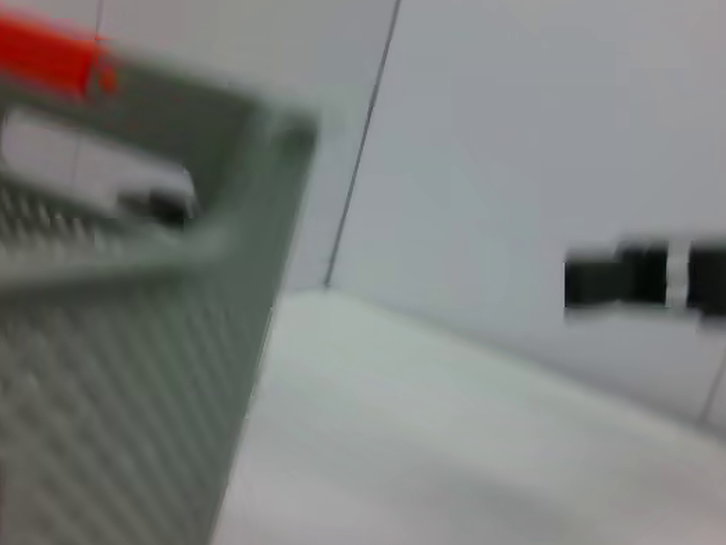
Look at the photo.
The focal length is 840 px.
The point at (x=513, y=306) lies at roughly 84.3 cm from the camera.
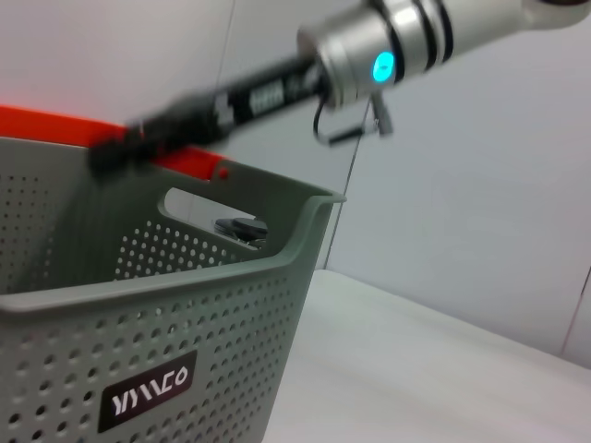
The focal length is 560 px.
The point at (x=26, y=83) lies at roughly 44.0 cm from the camera.
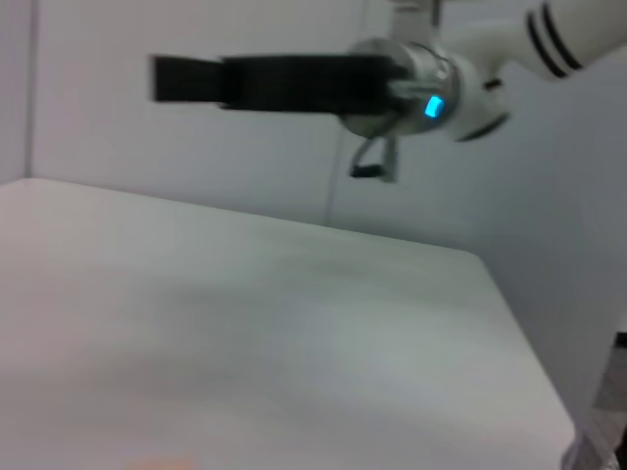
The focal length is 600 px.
The point at (x=142, y=352) lies at roughly 39.7 cm from the camera.
